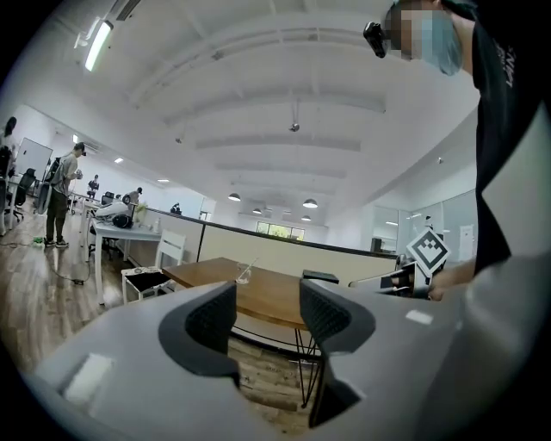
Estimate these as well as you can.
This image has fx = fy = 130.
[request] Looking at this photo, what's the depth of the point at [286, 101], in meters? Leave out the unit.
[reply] 2.19
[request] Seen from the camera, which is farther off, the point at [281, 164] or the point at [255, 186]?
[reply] point at [255, 186]
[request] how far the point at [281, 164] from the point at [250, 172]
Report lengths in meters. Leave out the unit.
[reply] 1.51
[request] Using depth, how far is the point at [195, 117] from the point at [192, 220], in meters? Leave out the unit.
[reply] 3.34
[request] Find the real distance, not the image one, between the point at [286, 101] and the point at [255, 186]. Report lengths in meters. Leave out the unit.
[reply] 4.42
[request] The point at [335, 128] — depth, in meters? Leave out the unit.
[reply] 2.70
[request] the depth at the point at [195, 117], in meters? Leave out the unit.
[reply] 2.67
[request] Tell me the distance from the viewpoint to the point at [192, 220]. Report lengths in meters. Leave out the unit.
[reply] 1.28
